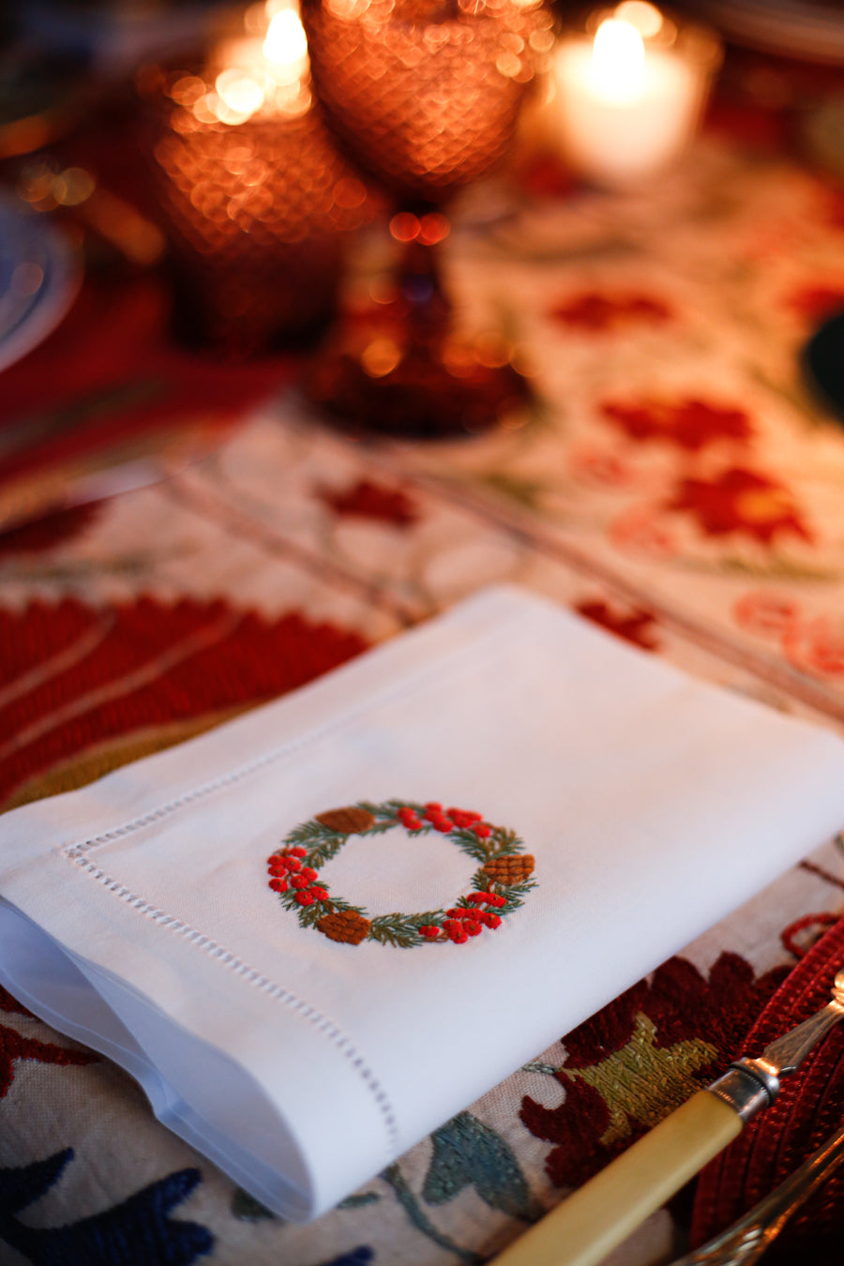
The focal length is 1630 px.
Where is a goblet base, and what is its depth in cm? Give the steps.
Pixel: (415, 393)
Endpoints: (304, 387), (529, 400)
Span in pixels = √((529 - 304)² + (400 - 387)²) = 225 px
Physical span ≈ 7.0 cm
Distance = focal length × physical span / span in pixels = 1630 × 7.0 / 225 = 50.7 cm
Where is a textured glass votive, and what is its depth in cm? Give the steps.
Pixel: (249, 195)
Endpoints: (221, 46), (278, 342)
Span in pixels = √((278 - 221)² + (342 - 46)²) = 301 px
Physical span ≈ 9.5 cm
Distance = focal length × physical span / span in pixels = 1630 × 9.5 / 301 = 51.4 cm
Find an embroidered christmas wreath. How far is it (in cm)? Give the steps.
Pixel: (399, 926)
Endpoints: (270, 874), (531, 874)
Span in pixels = 531 - 270 = 261 px
Physical span ≈ 5.0 cm
Distance = focal length × physical span / span in pixels = 1630 × 5.0 / 261 = 31.2 cm
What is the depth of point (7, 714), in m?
0.386
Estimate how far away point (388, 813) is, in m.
0.331
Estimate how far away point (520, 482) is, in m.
0.482
